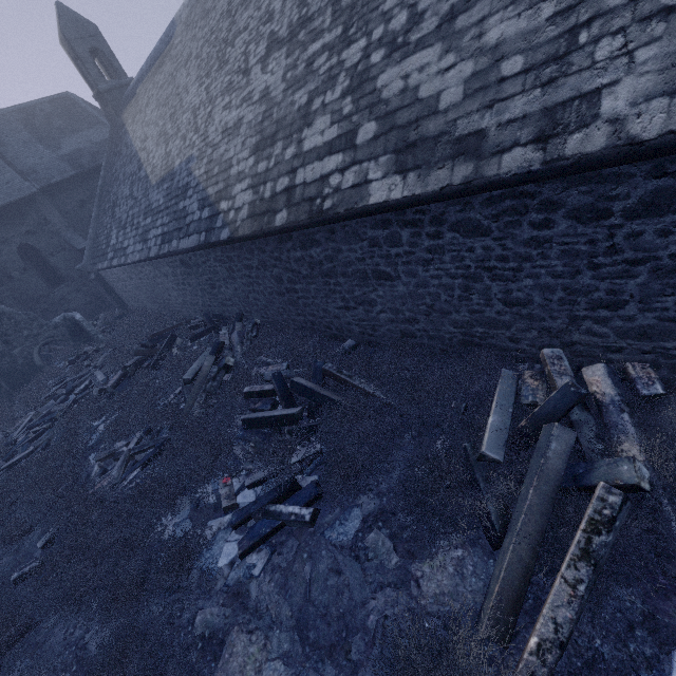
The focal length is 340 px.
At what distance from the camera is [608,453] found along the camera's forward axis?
3338 mm

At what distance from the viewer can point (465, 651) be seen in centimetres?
269

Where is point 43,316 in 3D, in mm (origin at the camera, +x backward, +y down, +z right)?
(-18469, -1183, -16074)

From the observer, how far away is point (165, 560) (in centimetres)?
450

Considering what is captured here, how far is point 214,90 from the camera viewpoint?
8750 mm

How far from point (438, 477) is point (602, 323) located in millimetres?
2519

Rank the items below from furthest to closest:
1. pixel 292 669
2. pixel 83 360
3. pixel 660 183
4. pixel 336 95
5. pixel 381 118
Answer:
pixel 83 360, pixel 336 95, pixel 381 118, pixel 292 669, pixel 660 183

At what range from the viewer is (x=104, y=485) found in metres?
6.64

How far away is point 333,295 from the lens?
21.4 ft

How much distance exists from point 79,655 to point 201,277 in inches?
319

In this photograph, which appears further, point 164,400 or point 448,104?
point 164,400

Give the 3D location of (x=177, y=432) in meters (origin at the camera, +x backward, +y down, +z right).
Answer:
(-6.65, 1.86, -3.15)

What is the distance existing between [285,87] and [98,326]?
17.9 metres

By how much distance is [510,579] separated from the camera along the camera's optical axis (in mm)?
2891

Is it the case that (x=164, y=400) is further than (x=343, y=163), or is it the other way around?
(x=164, y=400)

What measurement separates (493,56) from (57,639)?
881 cm

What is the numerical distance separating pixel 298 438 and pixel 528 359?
11.8 feet

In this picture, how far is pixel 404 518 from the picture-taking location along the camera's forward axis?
389 cm

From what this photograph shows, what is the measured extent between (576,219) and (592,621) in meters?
3.47

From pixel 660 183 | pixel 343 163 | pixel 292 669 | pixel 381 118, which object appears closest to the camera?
pixel 660 183

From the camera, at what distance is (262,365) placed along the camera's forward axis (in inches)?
281

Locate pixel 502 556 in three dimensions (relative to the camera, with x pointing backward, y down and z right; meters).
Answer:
(-3.04, 1.96, 1.48)

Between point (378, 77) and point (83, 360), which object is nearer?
point (378, 77)
